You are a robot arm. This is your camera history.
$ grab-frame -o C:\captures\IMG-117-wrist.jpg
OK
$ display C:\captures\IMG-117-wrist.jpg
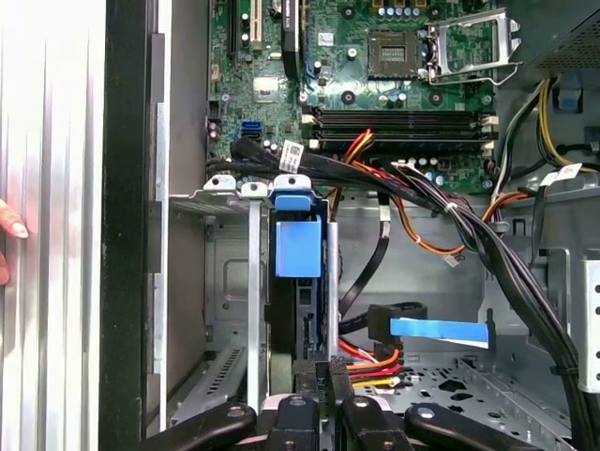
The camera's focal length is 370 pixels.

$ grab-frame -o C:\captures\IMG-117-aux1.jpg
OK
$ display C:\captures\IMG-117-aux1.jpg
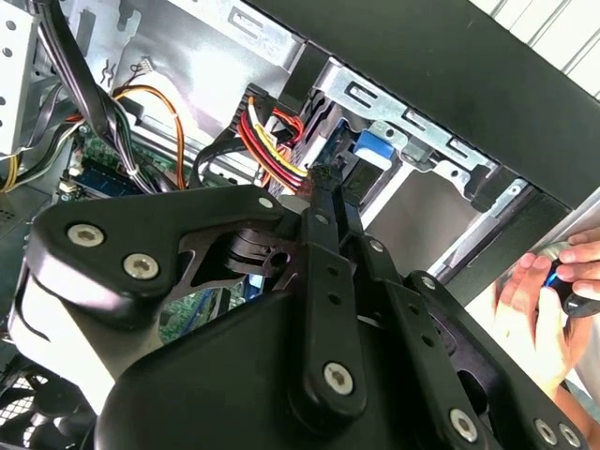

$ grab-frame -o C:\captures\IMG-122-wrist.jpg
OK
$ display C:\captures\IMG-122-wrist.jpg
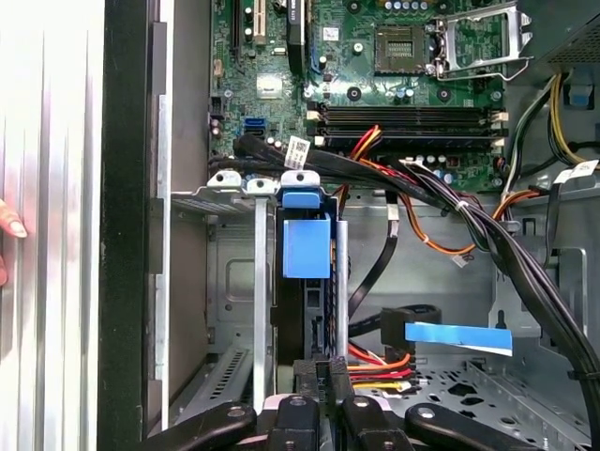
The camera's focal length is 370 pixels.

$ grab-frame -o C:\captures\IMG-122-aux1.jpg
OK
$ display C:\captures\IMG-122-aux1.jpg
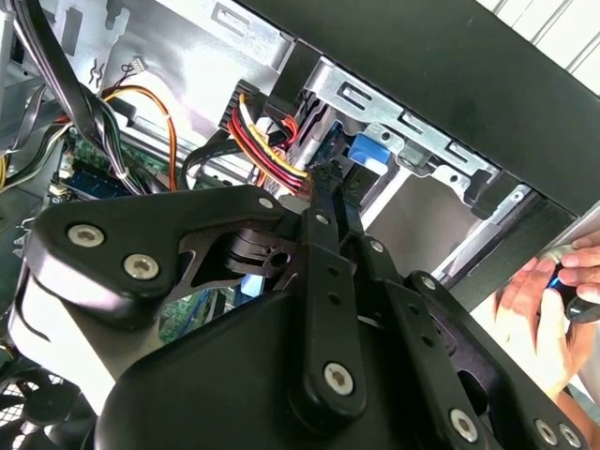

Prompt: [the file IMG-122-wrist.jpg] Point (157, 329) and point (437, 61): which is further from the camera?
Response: point (437, 61)

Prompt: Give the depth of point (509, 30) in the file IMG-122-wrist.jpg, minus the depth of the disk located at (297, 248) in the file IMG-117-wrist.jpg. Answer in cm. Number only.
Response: 11.4

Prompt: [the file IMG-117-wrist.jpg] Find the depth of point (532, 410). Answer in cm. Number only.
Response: 23.1

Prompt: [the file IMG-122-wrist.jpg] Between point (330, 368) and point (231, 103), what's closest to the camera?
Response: point (330, 368)

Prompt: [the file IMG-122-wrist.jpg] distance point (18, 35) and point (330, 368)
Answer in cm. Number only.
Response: 39.4

